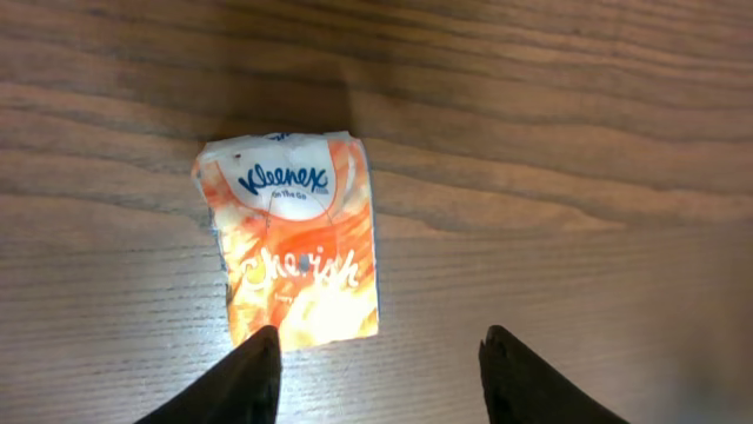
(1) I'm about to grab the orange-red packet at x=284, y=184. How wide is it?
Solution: I'd say 1.9 inches.
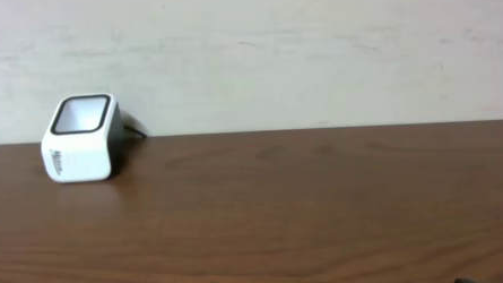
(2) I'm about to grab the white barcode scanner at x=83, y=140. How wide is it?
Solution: I'd say 4.5 inches.
